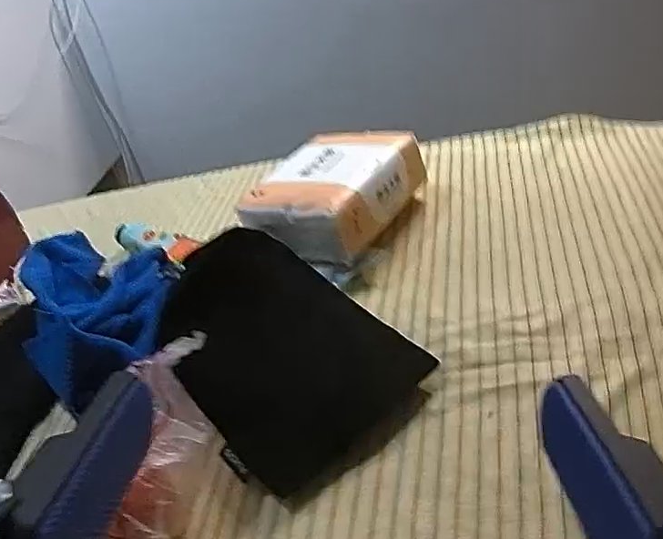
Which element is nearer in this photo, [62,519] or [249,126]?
[62,519]

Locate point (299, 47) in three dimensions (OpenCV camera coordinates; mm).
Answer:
(-48, -319, 769)

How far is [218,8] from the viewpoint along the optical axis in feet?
2.462

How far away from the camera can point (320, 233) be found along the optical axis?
0.328 meters

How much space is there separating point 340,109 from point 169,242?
18.77 inches

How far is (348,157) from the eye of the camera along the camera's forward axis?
36.4 centimetres

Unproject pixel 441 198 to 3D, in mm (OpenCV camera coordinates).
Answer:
(78, -50, 393)

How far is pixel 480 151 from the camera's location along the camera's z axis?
0.425 m

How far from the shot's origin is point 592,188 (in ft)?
1.157

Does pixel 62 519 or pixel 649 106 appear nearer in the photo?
pixel 62 519

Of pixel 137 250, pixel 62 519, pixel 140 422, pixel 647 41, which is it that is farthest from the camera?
pixel 647 41

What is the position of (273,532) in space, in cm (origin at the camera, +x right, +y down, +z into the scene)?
(-2.6, 11.9, 23.5)

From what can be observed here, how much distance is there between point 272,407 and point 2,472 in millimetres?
189

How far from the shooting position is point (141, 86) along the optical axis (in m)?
0.863

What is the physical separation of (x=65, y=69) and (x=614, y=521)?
37.44 inches

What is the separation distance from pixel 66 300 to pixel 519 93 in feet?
2.147

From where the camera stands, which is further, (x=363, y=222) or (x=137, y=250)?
(x=137, y=250)

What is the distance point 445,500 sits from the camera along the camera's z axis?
0.738 ft

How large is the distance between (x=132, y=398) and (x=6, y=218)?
1.614ft

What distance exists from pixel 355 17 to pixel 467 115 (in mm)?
217

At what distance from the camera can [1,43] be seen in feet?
2.206

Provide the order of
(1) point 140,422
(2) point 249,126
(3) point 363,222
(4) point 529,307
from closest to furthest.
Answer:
(1) point 140,422 → (4) point 529,307 → (3) point 363,222 → (2) point 249,126

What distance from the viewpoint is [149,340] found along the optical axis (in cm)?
33.3
